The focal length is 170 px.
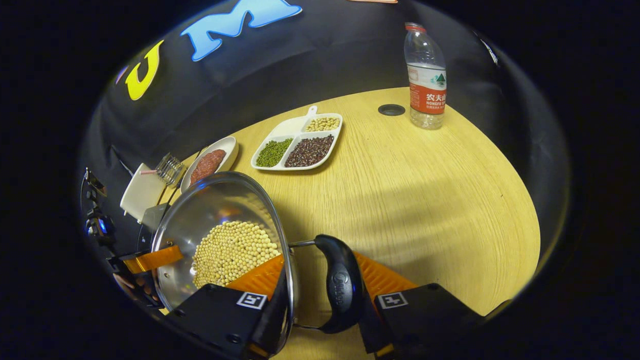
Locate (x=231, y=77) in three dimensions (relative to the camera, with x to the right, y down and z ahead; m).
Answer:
(-0.250, -0.334, 0.326)

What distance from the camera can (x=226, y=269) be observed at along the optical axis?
160mm

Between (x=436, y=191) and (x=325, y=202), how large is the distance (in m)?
0.13

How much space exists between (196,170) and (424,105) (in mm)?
524

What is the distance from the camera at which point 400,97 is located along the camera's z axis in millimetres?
305

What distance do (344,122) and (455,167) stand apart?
0.701 feet

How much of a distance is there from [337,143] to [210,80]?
45.4cm

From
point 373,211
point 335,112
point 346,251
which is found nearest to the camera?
point 346,251

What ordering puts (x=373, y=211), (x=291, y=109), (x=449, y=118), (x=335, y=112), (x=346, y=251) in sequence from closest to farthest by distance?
(x=346, y=251) < (x=373, y=211) < (x=449, y=118) < (x=335, y=112) < (x=291, y=109)

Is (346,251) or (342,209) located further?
(342,209)

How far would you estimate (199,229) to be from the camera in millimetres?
208

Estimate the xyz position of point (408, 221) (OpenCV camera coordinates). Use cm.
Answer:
(8.9, 4.7, 14.2)

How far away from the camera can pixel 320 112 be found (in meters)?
0.36

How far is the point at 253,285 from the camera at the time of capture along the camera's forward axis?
7.8 centimetres

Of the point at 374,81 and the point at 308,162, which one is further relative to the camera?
the point at 374,81

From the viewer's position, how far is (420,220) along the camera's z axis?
138mm

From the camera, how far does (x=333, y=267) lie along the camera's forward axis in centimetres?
9.0

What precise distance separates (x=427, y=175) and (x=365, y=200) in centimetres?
8.5

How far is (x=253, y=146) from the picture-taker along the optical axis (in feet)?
1.17

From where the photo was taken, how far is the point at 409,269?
0.11m

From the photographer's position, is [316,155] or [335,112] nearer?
[316,155]

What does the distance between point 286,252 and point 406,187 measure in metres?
0.15

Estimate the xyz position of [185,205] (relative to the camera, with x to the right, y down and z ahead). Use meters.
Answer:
(-0.216, 0.043, 0.194)
